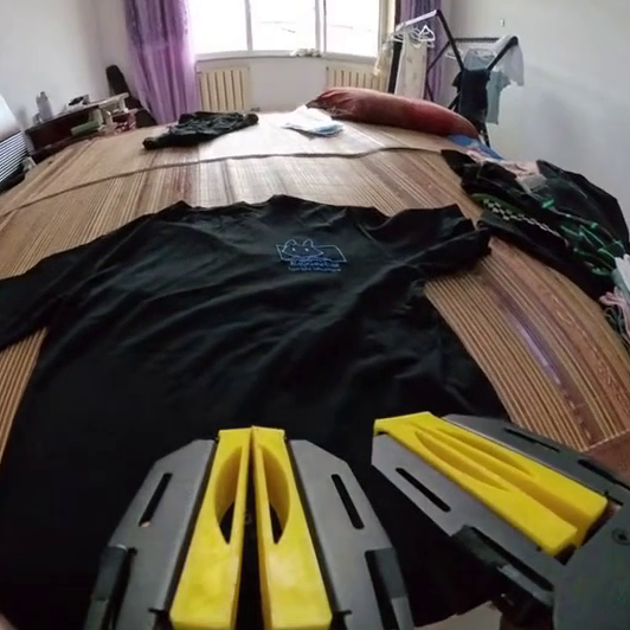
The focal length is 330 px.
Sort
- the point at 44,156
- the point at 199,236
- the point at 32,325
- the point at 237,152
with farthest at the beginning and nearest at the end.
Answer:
the point at 44,156 → the point at 237,152 → the point at 199,236 → the point at 32,325

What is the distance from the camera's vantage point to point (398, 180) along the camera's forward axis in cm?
95.3

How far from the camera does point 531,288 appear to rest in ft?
1.96

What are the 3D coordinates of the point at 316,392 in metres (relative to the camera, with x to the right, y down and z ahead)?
(0.003, 0.088, 0.382)

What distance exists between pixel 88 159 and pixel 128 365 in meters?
1.41

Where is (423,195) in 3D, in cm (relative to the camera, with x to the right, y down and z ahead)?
(28.7, -32.2, 87.6)

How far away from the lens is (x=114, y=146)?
1.40 meters

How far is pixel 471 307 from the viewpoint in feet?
1.82

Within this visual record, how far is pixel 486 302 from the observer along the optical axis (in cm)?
57.3

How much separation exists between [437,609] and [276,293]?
0.46 m

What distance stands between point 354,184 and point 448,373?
656mm

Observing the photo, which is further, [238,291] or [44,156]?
[44,156]

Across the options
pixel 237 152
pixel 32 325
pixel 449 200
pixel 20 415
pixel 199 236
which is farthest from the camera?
pixel 237 152

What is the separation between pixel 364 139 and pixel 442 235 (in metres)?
0.74

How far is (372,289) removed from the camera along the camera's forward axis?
1.778 feet

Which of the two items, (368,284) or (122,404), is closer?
(122,404)

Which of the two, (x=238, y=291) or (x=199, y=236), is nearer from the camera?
(x=238, y=291)

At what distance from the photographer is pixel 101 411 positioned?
1.089 ft

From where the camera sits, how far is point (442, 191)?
35.88 inches

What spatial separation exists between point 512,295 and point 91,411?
2.288 feet

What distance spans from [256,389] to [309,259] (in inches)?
11.80

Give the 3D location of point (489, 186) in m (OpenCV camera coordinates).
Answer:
(0.472, -0.369, 0.854)

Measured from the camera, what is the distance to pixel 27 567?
0.18 metres
